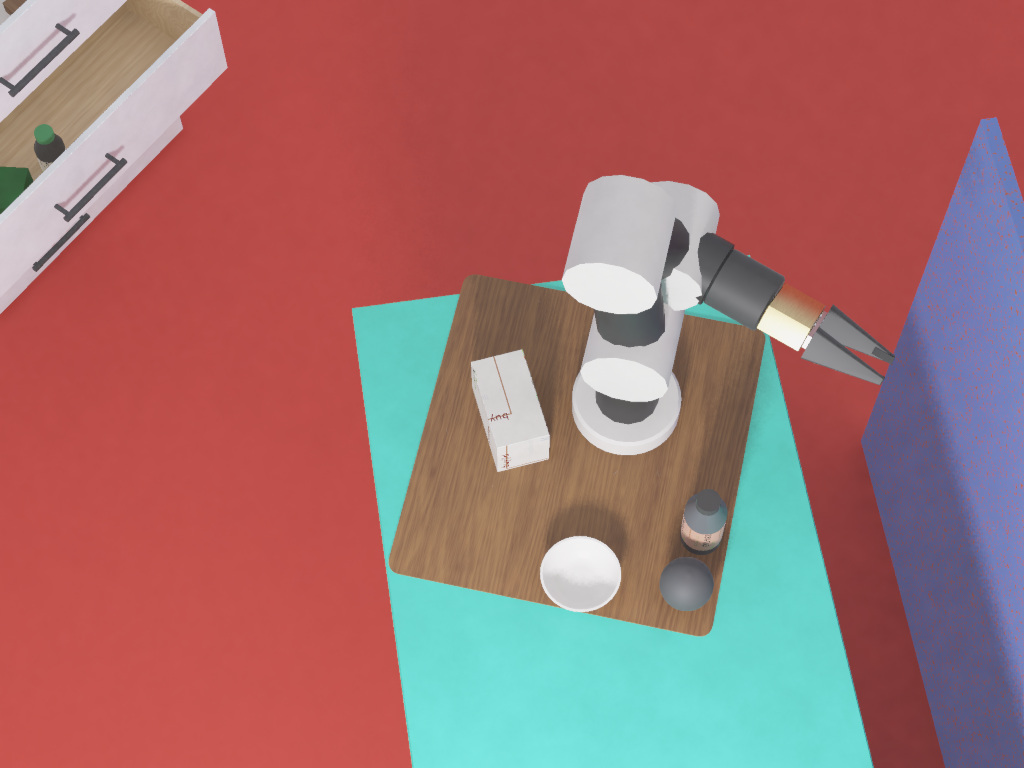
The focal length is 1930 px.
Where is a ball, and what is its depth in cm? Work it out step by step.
Pixel: (686, 584)
Edges: (667, 565), (705, 603)
Size in pixels = √((705 - 667)² + (603 - 565)²) = 54 px
Real size ≈ 6.5 cm
Distance = focal length · real size / size in pixels = 1930 · 6.5 / 54 = 232.3 cm
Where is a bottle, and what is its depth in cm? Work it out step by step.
Pixel: (703, 522)
Edges: (683, 516), (723, 526)
Size in pixels = √((723 - 683)² + (526 - 516)²) = 41 px
Real size ≈ 5.0 cm
Distance = focal length · real size / size in pixels = 1930 · 5.0 / 41 = 235.4 cm
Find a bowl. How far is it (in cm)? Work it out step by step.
Pixel: (580, 574)
Edges: (553, 546), (608, 601)
Size in pixels = √((608 - 553)² + (601 - 546)²) = 78 px
Real size ≈ 9.7 cm
Distance = focal length · real size / size in pixels = 1930 · 9.7 / 78 = 240.0 cm
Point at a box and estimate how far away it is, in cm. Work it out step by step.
Pixel: (510, 410)
Edges: (494, 356), (526, 464)
Size in pixels = √((526 - 494)² + (464 - 356)²) = 113 px
Real size ≈ 14.4 cm
Distance = focal length · real size / size in pixels = 1930 · 14.4 / 113 = 245.9 cm
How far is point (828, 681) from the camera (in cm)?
236.0
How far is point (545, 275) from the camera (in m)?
3.434
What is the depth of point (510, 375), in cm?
246.5
